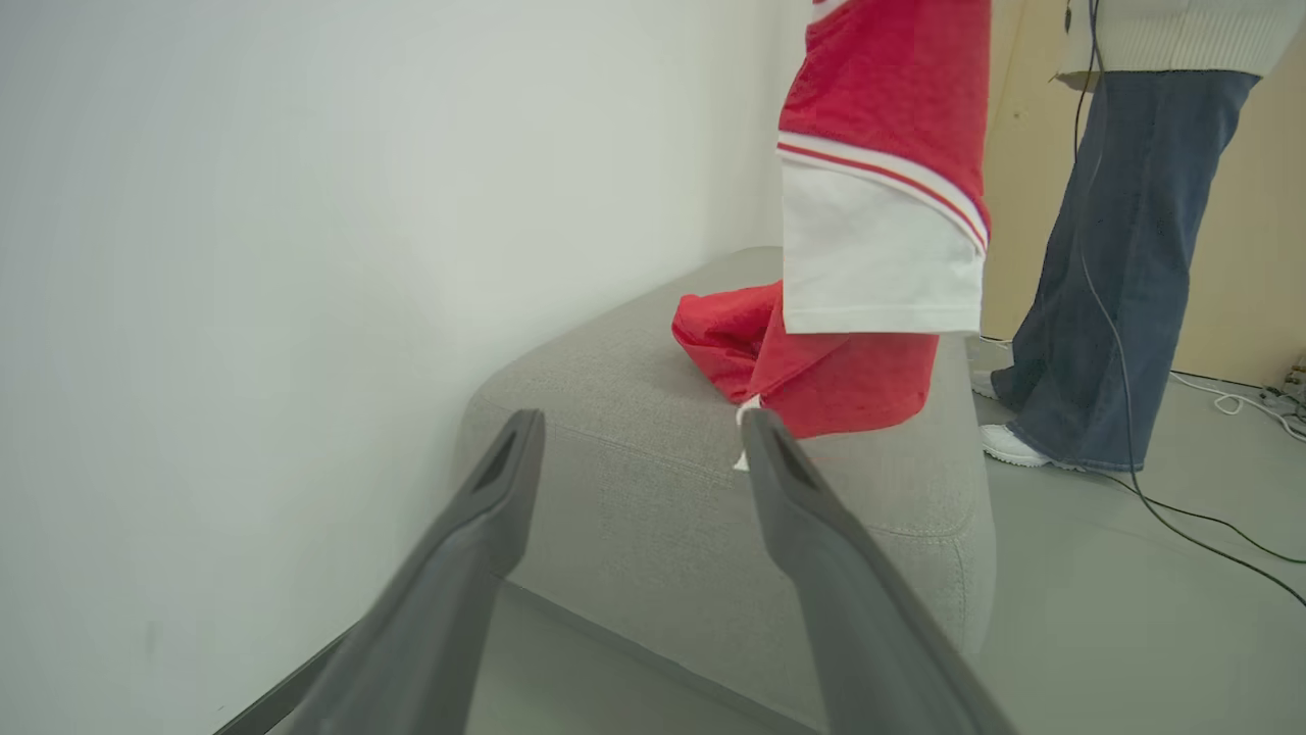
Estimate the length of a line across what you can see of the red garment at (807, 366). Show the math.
Physical size ~ 23.1 cm
Endpoints: (674, 321), (922, 405)
Apparent size = sqrt((922 - 674)**2 + (405 - 321)**2) = 262 px
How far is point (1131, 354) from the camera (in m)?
0.802
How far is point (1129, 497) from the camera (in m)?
0.927
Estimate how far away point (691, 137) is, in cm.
101.5
